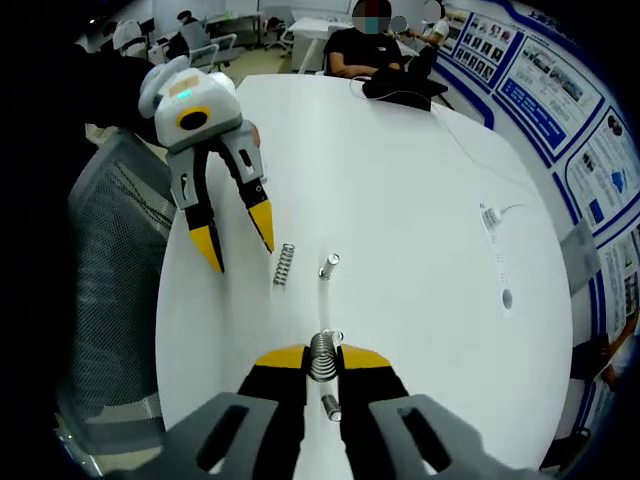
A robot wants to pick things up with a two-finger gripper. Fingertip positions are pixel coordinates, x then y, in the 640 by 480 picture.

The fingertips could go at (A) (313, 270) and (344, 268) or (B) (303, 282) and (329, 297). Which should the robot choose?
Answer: A

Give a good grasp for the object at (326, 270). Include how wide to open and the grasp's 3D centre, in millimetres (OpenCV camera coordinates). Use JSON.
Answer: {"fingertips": [[315, 261], [340, 275]], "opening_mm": 32, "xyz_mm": [5, 24, 238]}

